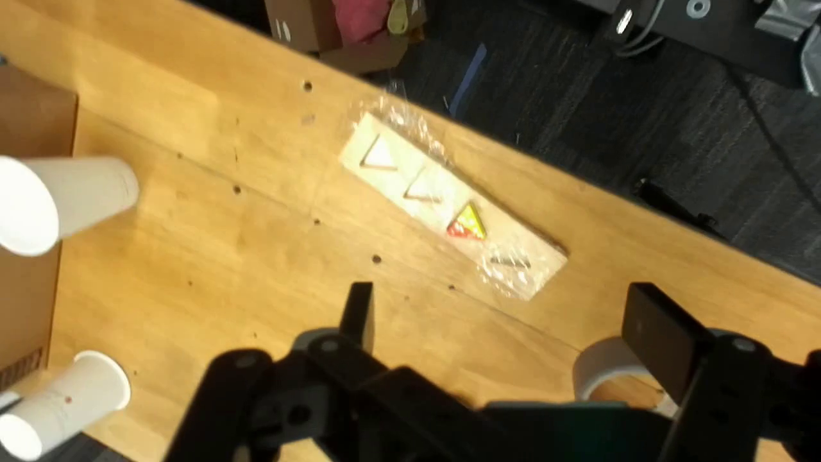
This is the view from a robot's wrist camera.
Operator: Give me the longest visible dimension of the wooden puzzle board. In millimetres, please. Return JSON.
Robot: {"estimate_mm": 214}
Operator: What's the distance to the wooden puzzle board from the camera position (millimetres)? Return JSON.
Robot: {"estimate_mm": 412}
Operator: Quick check: width of the wooden puzzle board (millimetres)? Return JSON.
Robot: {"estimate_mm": 53}
Operator: Could you estimate how far the paper cup located at <86, 393> is from the camera (millimetres)? Return JSON.
Robot: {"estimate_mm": 548}
